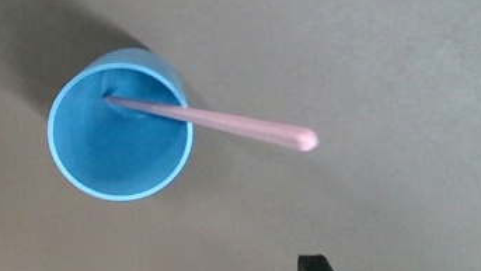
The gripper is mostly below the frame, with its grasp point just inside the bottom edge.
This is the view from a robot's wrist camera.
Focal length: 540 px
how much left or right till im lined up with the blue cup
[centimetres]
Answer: left: 2.4 centimeters
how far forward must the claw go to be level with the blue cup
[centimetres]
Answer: about 17.8 centimeters
